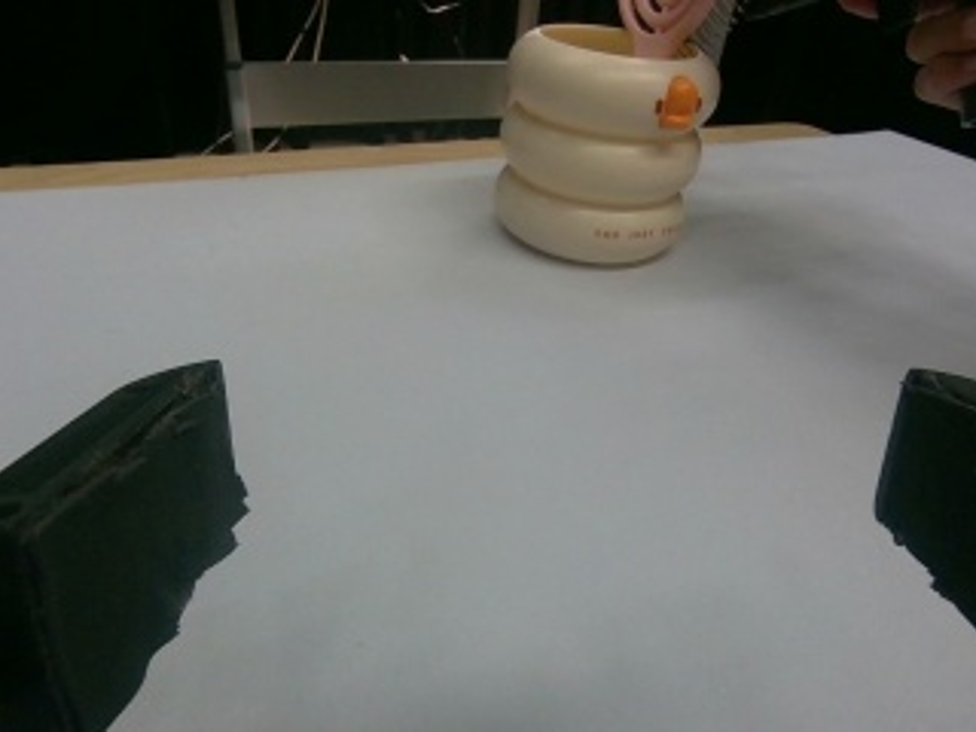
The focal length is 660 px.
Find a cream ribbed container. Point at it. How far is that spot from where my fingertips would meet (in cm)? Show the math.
Where the fingertips would meet: at (550, 410), depth ≈ 11.4 cm
Cream ribbed container: at (608, 111), depth ≈ 29.0 cm
Forward = object depth - fingertip depth = 29.0 - 11.4 = 17.6 cm
Right of the fingertips ≈ 4.1 cm
Down from the fingertips ≈ -12.0 cm
Total distance = sqrt(forward^2 + right^2 + down^2) = sqrt(17.6^2 + 4.1^2 + (-12.0)^2) = 21.7 cm
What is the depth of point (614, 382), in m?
0.261
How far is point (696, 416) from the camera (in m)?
0.248
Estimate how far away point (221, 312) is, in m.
0.275
